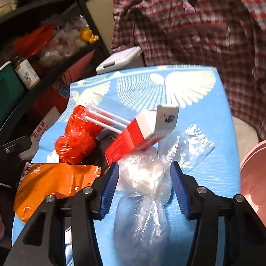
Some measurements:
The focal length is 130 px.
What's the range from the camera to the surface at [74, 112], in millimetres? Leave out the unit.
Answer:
221
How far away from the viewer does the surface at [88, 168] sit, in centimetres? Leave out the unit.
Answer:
16.6
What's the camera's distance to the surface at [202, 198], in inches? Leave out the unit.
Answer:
2.5
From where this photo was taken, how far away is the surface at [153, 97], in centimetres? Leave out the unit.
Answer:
28.9
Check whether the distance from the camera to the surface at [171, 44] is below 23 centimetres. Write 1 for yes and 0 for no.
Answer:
0
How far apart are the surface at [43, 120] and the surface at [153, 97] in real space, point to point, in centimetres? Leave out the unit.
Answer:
44.9
